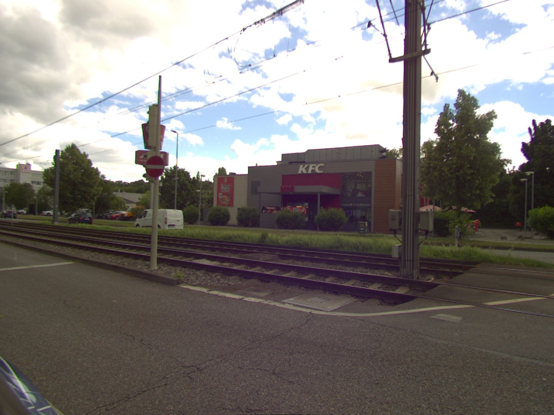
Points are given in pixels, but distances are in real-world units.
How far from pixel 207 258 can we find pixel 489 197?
18.2 m

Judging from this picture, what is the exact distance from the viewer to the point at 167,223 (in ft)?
89.1

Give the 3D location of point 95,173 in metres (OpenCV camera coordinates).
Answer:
(-29.96, -5.49, 58.16)

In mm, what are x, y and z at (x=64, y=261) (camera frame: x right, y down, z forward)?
(-6263, 1543, 10437)

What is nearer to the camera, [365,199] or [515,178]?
[365,199]

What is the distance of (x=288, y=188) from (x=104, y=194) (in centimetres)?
4447

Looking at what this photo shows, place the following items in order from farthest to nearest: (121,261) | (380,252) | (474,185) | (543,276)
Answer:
(474,185) > (380,252) > (121,261) > (543,276)

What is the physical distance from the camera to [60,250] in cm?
1230

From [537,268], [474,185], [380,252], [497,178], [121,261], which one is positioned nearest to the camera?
[537,268]

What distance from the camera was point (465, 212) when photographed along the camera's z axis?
21.6m

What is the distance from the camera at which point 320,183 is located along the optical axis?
133 ft

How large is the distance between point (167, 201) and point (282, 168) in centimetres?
2147

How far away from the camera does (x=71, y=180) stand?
53.6 meters

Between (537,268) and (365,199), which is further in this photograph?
(365,199)

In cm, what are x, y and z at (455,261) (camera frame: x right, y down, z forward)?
(526, 155, 996)

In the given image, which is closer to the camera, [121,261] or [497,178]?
[121,261]

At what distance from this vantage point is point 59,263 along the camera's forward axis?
9821 millimetres

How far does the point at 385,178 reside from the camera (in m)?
36.5

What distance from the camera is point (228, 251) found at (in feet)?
43.0

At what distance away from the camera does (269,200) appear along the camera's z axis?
4428 centimetres

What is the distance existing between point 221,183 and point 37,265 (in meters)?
39.6

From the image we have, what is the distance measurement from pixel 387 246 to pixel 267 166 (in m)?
33.2

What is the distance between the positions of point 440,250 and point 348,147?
30.5 metres
